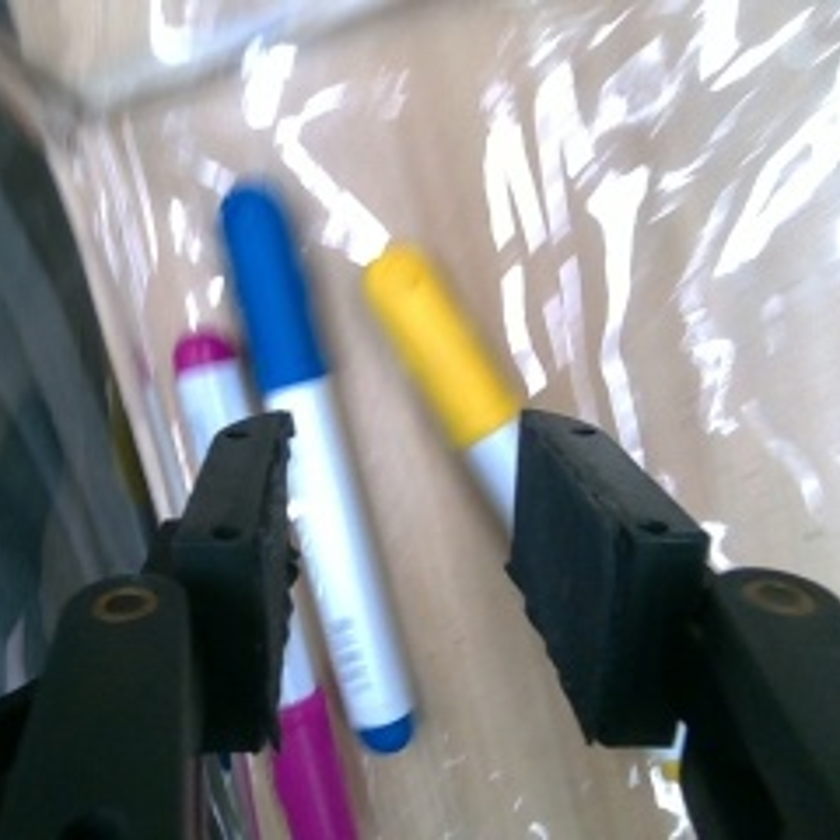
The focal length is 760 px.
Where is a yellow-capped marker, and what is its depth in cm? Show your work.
Pixel: (470, 393)
Endpoints: (427, 399), (492, 357)
Size in pixels = √((492 - 427)² + (399 - 357)²) = 77 px
Real size ≈ 1.7 cm
Depth = focal length × real size / size in pixels = 760 × 1.7 / 77 = 16.8 cm
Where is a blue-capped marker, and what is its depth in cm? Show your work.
Pixel: (337, 547)
Endpoints: (242, 188), (390, 750)
Size in pixels = √((390 - 242)² + (750 - 188)²) = 581 px
Real size ≈ 13.3 cm
Depth = focal length × real size / size in pixels = 760 × 13.3 / 581 = 17.4 cm
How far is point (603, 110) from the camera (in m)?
0.165
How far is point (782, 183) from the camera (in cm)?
16.1
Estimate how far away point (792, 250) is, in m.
0.162
